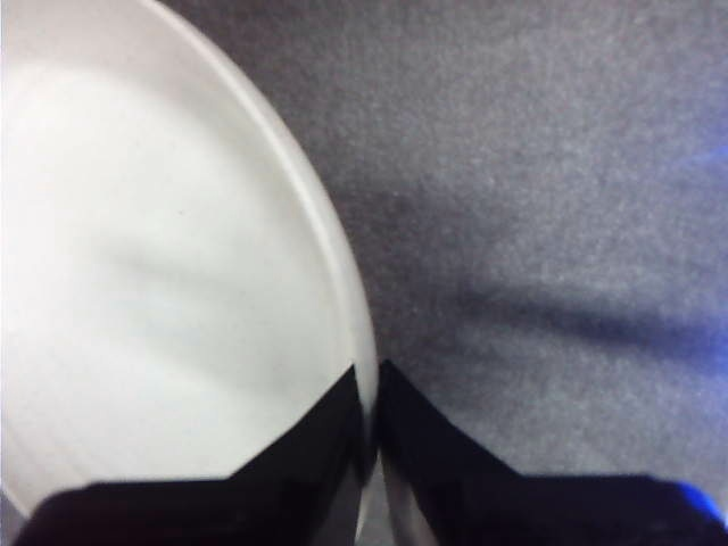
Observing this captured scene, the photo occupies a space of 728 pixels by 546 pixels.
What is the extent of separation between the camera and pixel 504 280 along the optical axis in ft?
0.458

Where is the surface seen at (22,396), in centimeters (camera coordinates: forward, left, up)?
(18.7, 12.6, -4.4)

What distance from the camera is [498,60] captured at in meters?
0.127

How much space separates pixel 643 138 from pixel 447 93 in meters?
0.048

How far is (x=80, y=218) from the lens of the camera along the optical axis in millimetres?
163

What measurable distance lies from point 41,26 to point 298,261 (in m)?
0.092

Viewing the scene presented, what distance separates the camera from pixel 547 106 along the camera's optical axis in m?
0.126

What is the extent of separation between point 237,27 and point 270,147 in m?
0.047

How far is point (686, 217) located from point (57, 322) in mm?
192

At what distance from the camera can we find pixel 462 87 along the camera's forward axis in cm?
13.2

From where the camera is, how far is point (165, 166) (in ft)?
0.484

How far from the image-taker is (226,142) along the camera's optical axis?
13.5 cm

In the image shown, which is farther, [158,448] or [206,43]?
[158,448]

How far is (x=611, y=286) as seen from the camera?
0.429 ft

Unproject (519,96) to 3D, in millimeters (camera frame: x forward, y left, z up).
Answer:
(127, -36, 44)

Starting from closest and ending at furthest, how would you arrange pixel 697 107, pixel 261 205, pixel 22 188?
pixel 697 107
pixel 261 205
pixel 22 188

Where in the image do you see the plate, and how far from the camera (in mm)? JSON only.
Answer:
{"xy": [149, 286], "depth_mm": 162}

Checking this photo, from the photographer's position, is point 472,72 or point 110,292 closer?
point 472,72
